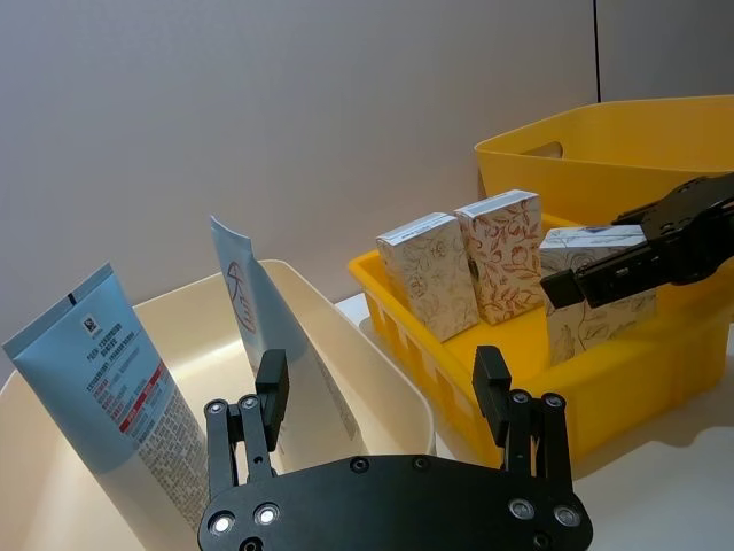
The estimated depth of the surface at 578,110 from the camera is fifty-five centimetres.
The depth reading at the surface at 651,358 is twenty-three centimetres.
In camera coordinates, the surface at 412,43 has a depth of forty-six centimetres.
